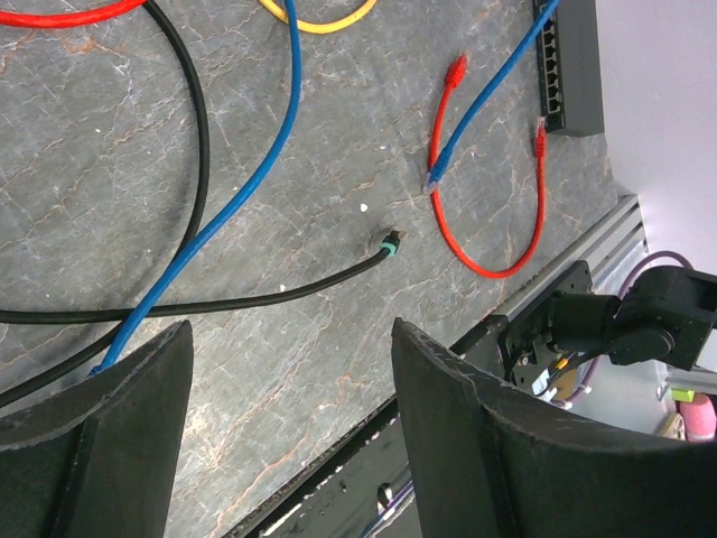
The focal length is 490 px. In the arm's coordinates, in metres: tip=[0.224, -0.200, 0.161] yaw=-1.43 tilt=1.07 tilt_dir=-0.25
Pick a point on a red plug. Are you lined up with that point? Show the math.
Red plug: at (457, 67)
Going straight down, the gripper lands at: (139, 318)
Offset right in the image: about 0.280 m
Offset up in the image: about 0.224 m
Image right, in the arm's axes = (cos(yaw), sin(yaw)) = (cos(-1.43), sin(-1.43)) = (0.140, -0.990)
Image up, in the arm's axes = (-sin(yaw), cos(yaw)) = (0.990, 0.140)
Move = offset right * image right + offset up * image up = 0.280 * (0.140, -0.990) + 0.224 * (0.990, 0.140) = (0.261, -0.246) m
New position = tip + move = (0.224, -0.200) + (0.261, -0.246) = (0.485, -0.446) m
Distance to move = sqrt(0.261^2 + (-0.246)^2) = 0.359 m
Lined up (within 0.02 m)? 0.359 >= 0.02, so no
